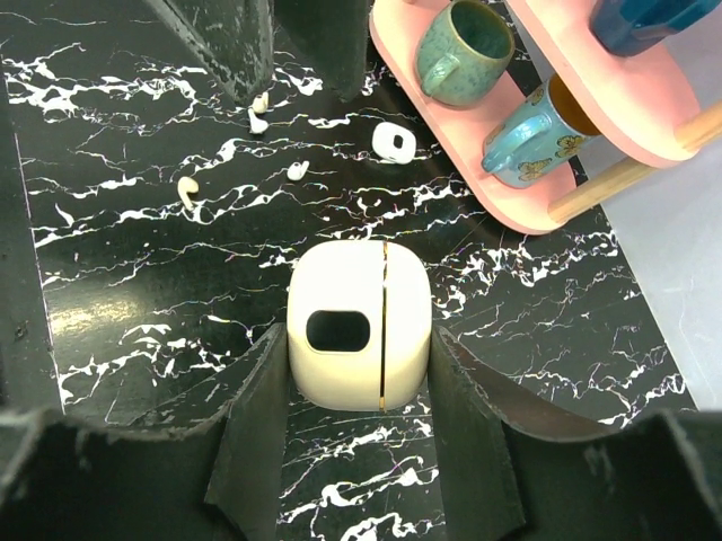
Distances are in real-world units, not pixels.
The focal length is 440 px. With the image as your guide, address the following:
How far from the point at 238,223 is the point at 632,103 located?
0.395m

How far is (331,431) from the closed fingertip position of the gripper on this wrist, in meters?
0.280

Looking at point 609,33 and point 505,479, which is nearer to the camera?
point 505,479

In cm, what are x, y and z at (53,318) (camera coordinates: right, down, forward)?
(-24.6, 3.4, 34.5)

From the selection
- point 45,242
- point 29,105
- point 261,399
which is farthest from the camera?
point 29,105

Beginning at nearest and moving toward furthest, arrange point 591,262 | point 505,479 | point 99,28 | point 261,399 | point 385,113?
point 505,479 → point 261,399 → point 99,28 → point 385,113 → point 591,262

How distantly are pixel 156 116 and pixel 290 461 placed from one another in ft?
1.156

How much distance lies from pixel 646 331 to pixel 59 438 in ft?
2.343

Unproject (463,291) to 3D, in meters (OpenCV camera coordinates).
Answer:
(0.112, 0.018, 0.509)

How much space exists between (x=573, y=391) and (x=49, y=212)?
1.878 feet

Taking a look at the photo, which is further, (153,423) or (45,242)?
(45,242)

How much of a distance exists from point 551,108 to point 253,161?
1.025 ft

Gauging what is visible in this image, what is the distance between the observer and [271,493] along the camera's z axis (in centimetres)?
10.4

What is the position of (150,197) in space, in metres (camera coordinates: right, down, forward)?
(-0.198, -0.072, 0.406)

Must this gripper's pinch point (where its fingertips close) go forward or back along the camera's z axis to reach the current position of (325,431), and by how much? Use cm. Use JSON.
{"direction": "forward", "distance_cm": 24.9}

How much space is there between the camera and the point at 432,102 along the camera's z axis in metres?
0.550

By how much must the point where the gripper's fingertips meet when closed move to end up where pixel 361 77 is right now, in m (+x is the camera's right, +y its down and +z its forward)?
(0.000, -0.104, 0.039)

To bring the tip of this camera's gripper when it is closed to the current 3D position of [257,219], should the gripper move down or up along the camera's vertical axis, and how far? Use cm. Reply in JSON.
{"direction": "up", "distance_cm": 7.5}

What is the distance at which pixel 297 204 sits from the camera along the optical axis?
0.463 meters

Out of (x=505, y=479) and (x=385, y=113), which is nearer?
(x=505, y=479)

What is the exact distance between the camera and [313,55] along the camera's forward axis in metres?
0.188

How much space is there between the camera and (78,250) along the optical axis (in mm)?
368

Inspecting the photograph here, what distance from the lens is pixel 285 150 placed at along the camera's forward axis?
479 millimetres

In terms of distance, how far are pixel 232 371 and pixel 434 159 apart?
503mm

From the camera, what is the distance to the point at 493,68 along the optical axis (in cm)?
49.5

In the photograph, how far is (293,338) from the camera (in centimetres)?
13.1

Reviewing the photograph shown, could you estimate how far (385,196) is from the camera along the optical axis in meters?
0.511
